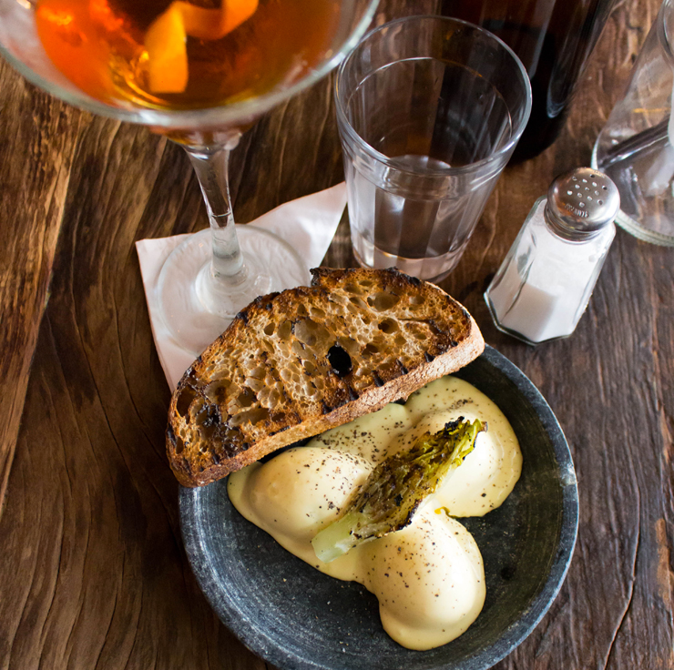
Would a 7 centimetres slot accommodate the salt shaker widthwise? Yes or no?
Yes.

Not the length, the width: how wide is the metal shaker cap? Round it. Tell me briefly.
Around 3 centimetres, I'd say.

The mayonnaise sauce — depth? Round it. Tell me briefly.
Roughly 43 centimetres from the viewpoint.

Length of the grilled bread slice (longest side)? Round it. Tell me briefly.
Around 14 centimetres, longest side.

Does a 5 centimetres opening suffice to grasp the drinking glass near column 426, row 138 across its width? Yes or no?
No.

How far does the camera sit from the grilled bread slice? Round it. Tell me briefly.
Somewhere near 46 centimetres.

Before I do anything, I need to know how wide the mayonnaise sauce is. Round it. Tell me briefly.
Close to 12 centimetres.

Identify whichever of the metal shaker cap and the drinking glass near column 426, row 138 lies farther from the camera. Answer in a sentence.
The drinking glass is deeper.

